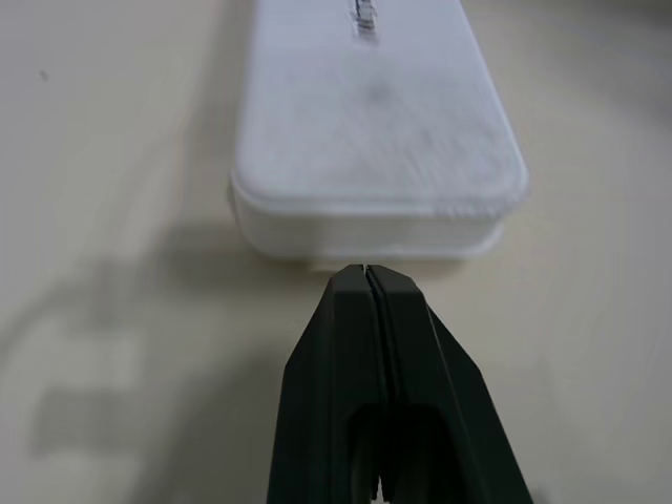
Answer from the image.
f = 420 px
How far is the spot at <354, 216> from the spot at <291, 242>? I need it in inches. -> 0.7 inches
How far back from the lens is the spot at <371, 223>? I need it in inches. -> 4.2 inches
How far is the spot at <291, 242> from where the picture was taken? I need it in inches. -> 4.3 inches
